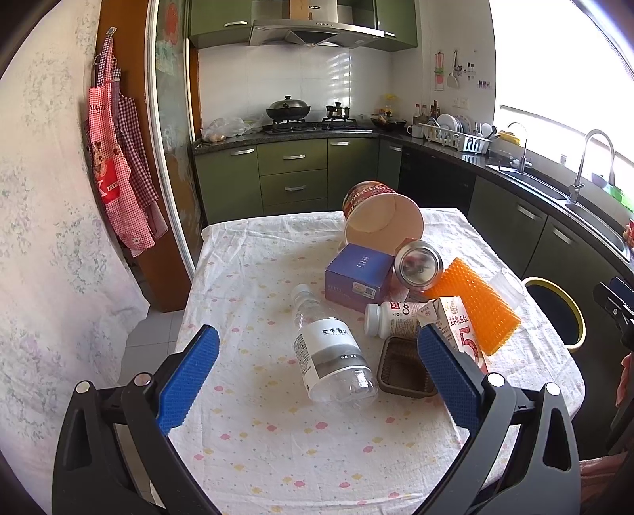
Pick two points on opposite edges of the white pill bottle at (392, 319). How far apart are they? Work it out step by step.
True size ~ 4.0 cm
Edge pixels: (391, 336), (394, 301)
Apparent size = sqrt((394 - 391)**2 + (336 - 301)**2) = 35 px
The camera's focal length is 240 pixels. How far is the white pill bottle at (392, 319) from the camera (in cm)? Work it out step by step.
Distance from the camera = focal length * true size / apparent size = 240 * 4.0 / 35 = 27.4 cm
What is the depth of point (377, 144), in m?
1.552
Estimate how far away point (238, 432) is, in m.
0.192
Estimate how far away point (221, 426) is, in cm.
19.6
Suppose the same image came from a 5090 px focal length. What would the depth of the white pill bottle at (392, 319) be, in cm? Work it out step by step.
Distance from the camera = focal length * true size / apparent size = 5090 * 4.0 / 35 = 581.7 cm
